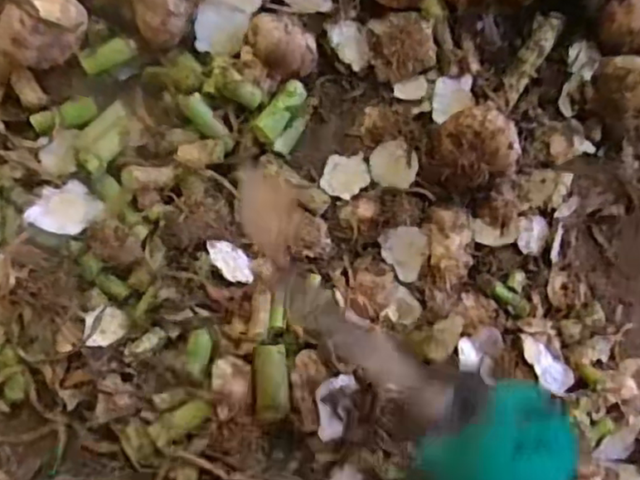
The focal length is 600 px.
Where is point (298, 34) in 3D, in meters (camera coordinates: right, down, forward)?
(-0.017, -0.156, 0.464)

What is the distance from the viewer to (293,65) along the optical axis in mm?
471

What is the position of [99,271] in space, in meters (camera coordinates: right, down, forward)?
(-0.169, 0.024, 0.467)

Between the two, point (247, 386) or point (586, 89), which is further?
point (586, 89)

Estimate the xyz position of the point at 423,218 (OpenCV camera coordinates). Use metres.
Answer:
(0.084, -0.018, 0.493)

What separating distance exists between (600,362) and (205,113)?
1.229ft

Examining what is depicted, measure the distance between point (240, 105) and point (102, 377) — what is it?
228 millimetres

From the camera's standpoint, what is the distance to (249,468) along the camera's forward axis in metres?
0.439

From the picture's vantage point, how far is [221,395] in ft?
1.393

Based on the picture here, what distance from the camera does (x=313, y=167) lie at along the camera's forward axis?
49.8 cm

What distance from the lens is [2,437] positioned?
459mm

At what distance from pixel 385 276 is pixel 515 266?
0.365ft

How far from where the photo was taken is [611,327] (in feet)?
1.655

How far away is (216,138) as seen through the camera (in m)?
0.473

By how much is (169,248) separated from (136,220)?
3.2 centimetres

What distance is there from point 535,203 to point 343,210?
0.160 metres

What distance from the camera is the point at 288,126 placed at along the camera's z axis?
486 mm

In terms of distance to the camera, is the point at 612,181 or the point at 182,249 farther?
the point at 612,181

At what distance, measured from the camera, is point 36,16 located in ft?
1.423

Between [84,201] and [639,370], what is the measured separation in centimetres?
46.7
